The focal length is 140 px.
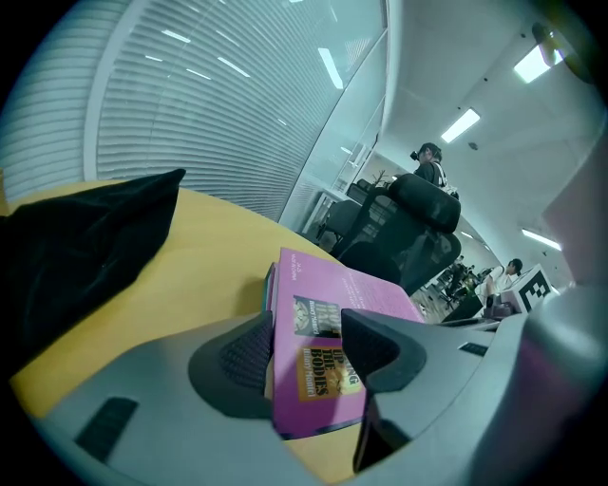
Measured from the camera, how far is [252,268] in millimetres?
206

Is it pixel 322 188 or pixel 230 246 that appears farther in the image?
pixel 322 188

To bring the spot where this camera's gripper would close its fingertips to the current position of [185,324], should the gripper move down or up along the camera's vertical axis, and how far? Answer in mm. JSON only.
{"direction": "down", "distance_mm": 24}

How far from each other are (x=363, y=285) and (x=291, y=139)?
83.4 cm

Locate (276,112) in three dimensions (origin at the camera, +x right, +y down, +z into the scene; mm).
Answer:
(-123, -566, 486)

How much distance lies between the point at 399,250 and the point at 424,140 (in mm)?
4051

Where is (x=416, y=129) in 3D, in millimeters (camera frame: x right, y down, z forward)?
(2707, -2773, 2403)

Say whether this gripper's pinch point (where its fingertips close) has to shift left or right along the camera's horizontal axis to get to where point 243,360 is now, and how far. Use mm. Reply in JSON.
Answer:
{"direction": "left", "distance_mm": 38}

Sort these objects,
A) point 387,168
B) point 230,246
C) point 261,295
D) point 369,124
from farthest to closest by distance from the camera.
point 387,168
point 369,124
point 230,246
point 261,295

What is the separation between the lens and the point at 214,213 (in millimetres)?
267

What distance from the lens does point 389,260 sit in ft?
1.984

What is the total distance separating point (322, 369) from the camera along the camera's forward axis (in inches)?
2.80

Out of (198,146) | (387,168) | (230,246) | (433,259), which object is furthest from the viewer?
(387,168)

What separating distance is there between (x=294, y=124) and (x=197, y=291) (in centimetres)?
83.9

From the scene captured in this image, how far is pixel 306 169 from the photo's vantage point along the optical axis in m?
1.046

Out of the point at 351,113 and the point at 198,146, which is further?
the point at 351,113

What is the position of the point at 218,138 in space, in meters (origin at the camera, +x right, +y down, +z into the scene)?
(-0.292, -0.357, 0.378)

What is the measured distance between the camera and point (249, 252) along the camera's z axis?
0.229 metres

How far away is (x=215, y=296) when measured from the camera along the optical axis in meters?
0.142

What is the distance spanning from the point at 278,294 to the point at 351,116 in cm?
161.5

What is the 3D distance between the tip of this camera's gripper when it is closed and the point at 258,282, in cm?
10.9

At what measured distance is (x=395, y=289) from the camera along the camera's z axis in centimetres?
15.4

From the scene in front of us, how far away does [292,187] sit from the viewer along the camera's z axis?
105.4 cm

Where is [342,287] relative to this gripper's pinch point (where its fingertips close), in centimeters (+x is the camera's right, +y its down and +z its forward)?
(2.7, -1.2, 1.9)

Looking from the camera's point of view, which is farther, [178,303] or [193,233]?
[193,233]

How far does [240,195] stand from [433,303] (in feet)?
12.821

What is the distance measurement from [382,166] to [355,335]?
4.410 metres
